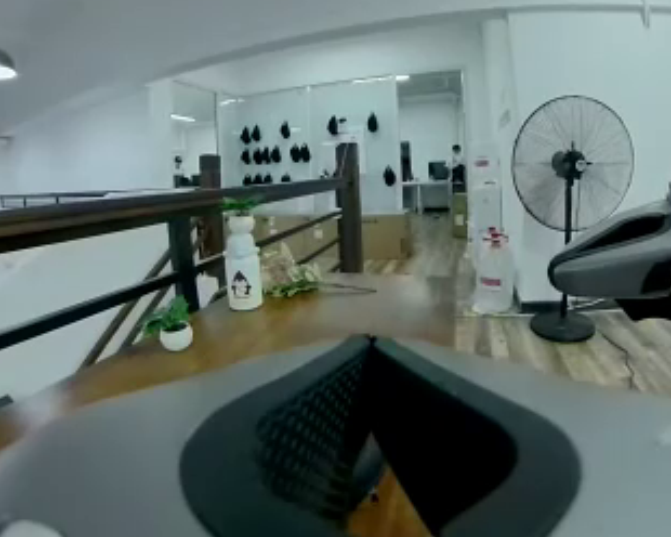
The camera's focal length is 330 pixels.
can see the pedestal fan: yes
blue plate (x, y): not in the image
closer: the spot at pixel x=395, y=167 or the spot at pixel x=542, y=338: the spot at pixel x=542, y=338
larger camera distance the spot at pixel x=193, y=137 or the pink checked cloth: not in this picture
